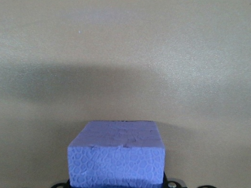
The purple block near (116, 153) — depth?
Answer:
Roughly 11 cm from the viewpoint.
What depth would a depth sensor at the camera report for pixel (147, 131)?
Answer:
Pixel (147, 131) sits about 14 cm away.
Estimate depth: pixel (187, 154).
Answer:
17 cm or so.
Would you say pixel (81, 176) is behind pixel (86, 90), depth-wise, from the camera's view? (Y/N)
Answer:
N
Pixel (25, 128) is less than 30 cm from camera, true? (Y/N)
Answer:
Y
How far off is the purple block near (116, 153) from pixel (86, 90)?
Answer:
That's roughly 7 cm.
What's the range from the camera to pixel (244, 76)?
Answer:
16 cm or so.
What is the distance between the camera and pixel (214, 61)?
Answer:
16 cm, roughly.
